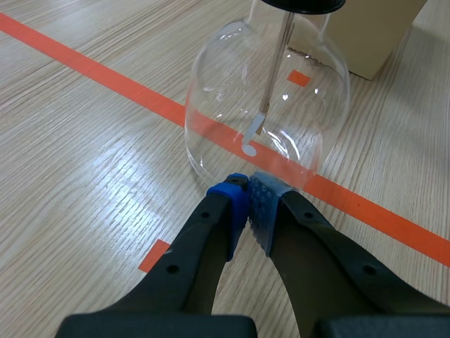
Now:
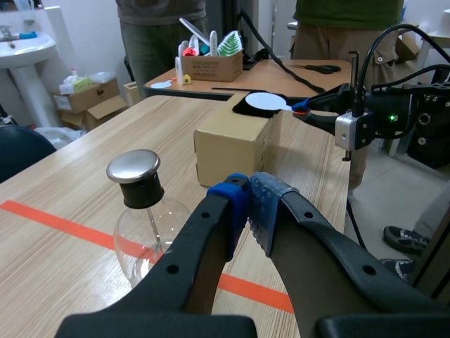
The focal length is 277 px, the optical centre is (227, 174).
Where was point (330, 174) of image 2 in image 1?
out of view
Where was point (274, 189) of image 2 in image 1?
on the gripper
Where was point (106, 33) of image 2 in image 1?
out of view
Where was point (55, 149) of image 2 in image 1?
out of view
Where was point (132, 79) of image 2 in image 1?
out of view
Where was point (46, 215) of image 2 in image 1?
[42, 36]
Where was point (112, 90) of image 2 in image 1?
out of view
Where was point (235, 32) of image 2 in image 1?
out of view
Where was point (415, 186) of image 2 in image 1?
out of view
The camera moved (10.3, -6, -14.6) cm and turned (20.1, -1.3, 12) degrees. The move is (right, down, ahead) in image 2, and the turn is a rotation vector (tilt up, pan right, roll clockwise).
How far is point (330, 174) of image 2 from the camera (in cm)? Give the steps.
Match in image 1: out of view, so can't triangulate
Depth by eye ≈ 48.6 cm
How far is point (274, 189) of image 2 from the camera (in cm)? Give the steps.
Match in image 1: it moves with the camera, so can't triangulate
Depth by eye ≈ 10.5 cm
